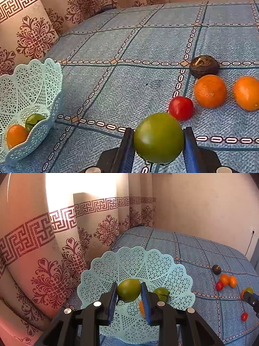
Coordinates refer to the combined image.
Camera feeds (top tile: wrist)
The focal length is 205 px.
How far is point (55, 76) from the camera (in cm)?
29.8
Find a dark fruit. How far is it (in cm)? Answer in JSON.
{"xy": [203, 66], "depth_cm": 26.7}
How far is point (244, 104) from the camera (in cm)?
20.9
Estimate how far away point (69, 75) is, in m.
0.357
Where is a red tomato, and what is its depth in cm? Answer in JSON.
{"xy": [181, 107], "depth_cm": 22.2}
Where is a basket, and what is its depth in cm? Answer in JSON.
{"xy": [28, 88], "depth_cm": 32.0}
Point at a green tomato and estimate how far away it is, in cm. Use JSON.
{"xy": [158, 138], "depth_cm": 10.4}
